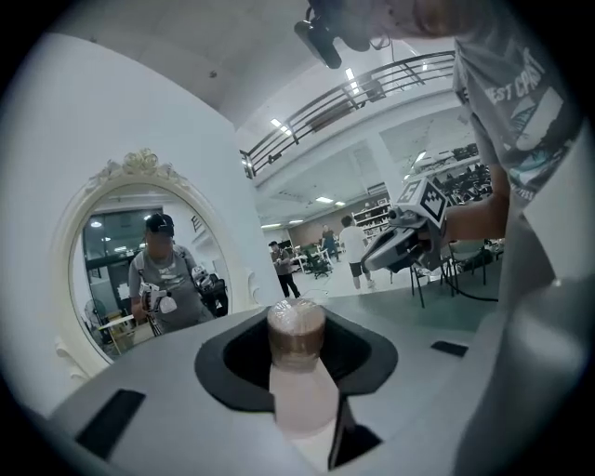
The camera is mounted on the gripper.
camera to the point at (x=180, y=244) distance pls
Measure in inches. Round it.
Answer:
14
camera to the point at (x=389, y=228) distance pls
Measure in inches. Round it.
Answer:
10
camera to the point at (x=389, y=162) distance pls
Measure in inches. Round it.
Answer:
63
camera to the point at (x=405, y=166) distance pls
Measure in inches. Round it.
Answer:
115
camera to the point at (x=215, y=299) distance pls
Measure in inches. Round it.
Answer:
15
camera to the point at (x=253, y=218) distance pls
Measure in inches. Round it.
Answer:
24
